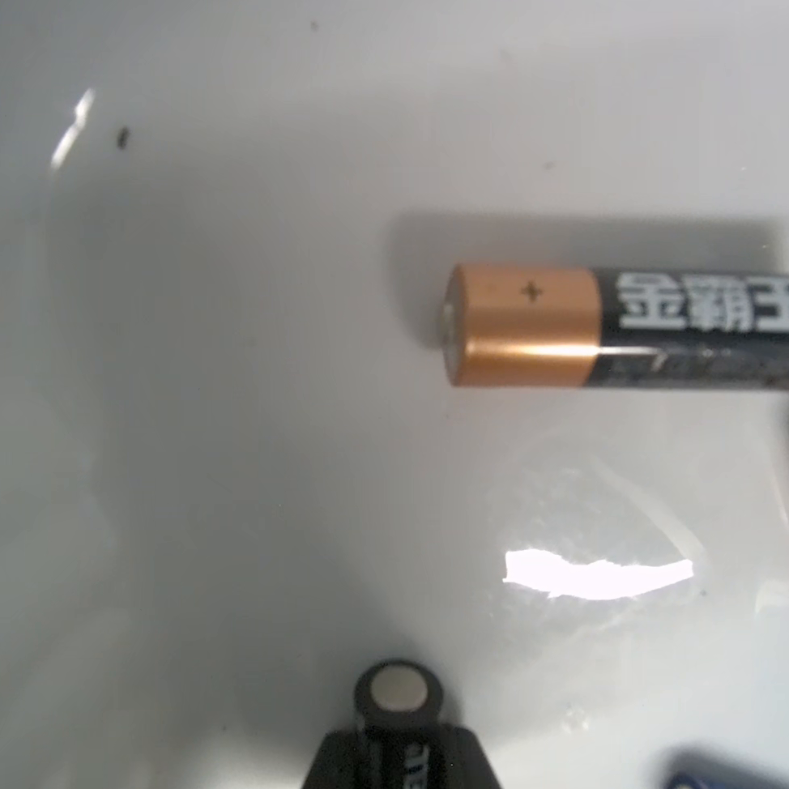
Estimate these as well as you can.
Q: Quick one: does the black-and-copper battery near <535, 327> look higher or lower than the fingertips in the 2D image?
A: higher
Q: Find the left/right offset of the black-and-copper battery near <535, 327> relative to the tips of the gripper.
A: right: 0.016 m
